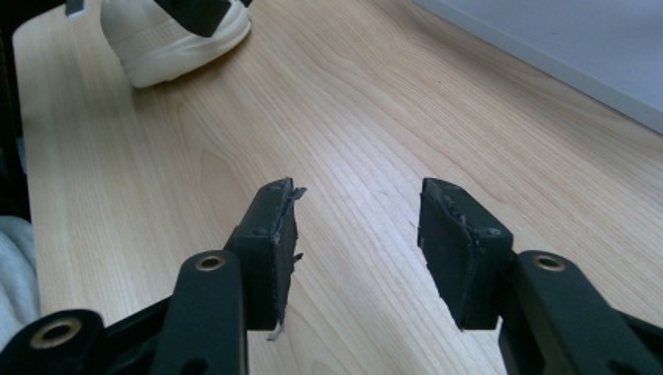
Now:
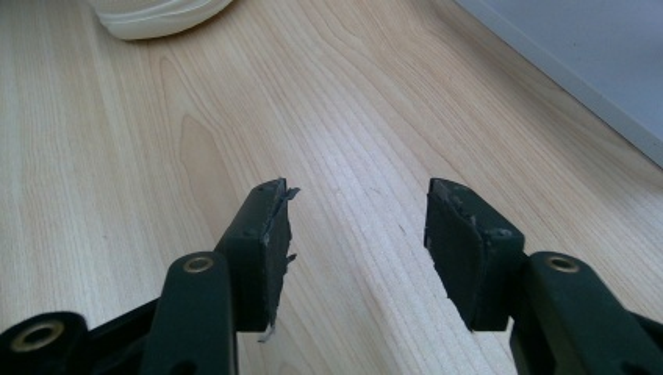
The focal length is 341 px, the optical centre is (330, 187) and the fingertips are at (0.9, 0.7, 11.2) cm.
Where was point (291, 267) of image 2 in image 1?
[302, 267]
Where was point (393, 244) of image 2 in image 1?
[405, 239]
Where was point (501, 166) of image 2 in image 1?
[499, 154]
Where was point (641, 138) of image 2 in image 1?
[633, 108]
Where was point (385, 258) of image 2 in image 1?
[399, 253]
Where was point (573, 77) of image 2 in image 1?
[555, 62]
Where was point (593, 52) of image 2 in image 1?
[572, 37]
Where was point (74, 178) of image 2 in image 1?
[112, 220]
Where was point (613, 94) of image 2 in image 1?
[597, 72]
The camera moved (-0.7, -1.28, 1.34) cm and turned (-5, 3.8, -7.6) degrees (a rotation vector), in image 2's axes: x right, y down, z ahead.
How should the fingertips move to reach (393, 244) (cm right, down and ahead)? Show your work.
Same point in image 1: (405, 239)
Lens distortion: small
Corrected for the turn = (405, 239) rotated by (5, -3.8, 7.6) degrees = (376, 216)
Disparity in y = 216 − 244 = -28 px
Pixels from centre = 216 − 187 = 29 px
Depth = (focal length × move down − pixels from centre × move ahead) ÷ disparity = (341 × (-1.28) − 29 × 1.34) ÷ (-28) = (-436.48 − 38.86) ÷ (-28) = -475.34 ÷ (-28) = 17.0 cm
Right of the camera = (x − centre x) × depth ÷ focal length = (393 − 330) × 17.0 ÷ 341 = 3.1 cm
Down from the camera = (y − centre y) × depth ÷ focal length = (244 − 187) × 17.0 ÷ 341 = 2.8 cm
From the fingertips = (right, down, depth) − fingertips = (3.1, 2.8, 17.0) − (0.9, 0.7, 11.2) = (2.2, 2.1, 5.8) cm
Between the fingers? no
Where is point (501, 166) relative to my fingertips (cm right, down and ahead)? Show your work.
Same point in image 1: (499, 154)
Lens distortion: small
Corrected for the turn = (499, 154) rotated by (5, -3.8, 7.6) degrees = (478, 146)
Disparity in x = 478 − 501 = -23 px
Pixels from centre = 478 − 330 = 148 px
Depth = (focal length × move right − pixels from centre × move ahead) ÷ disparity = (341 × (-0.7) − 148 × 1.34) ÷ (-23) = (-238.7 − 198.32) ÷ (-23) = -437.02 ÷ (-23) = 19.0 cm
Right of the camera = (x − centre x) × depth ÷ focal length = (501 − 330) × 19.0 ÷ 341 = 9.5 cm
Down from the camera = (y − centre y) × depth ÷ focal length = (166 − 187) × 19.0 ÷ 341 = -1.2 cm
From the fingertips = (right, down, depth) − fingertips = (9.5, -1.2, 19.0) − (0.9, 0.7, 11.2) = (8.6, -1.9, 7.8) cm
Between the fingers? no
